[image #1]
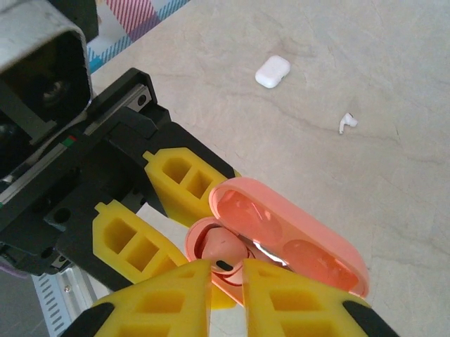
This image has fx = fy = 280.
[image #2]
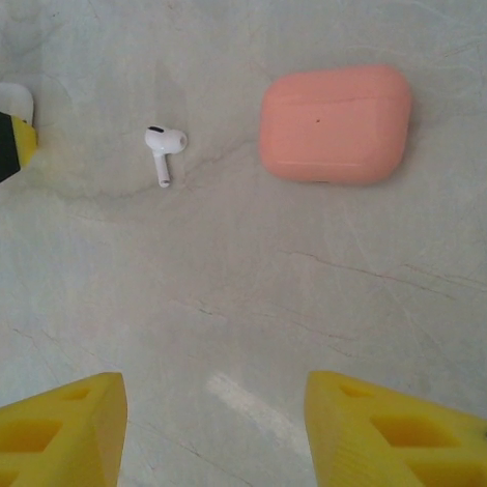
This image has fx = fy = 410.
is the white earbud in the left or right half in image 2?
Left.

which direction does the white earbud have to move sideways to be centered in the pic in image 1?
Left.

